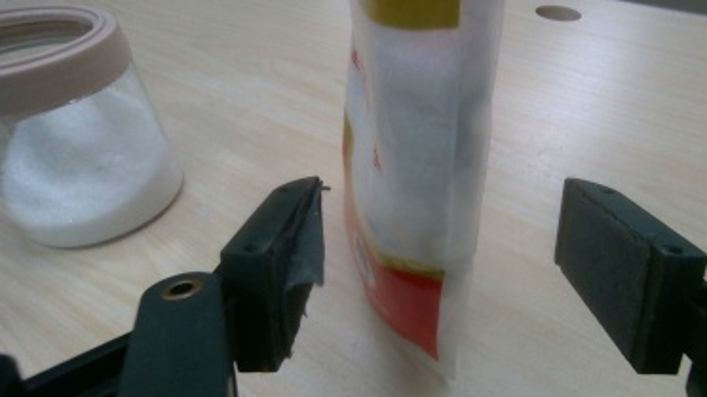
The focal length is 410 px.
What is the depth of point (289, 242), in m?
0.08
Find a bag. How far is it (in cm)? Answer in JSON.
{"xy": [409, 249], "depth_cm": 11.3}
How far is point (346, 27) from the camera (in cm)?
40.9
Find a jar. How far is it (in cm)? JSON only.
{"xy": [90, 171], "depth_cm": 18.2}
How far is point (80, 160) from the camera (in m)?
0.18
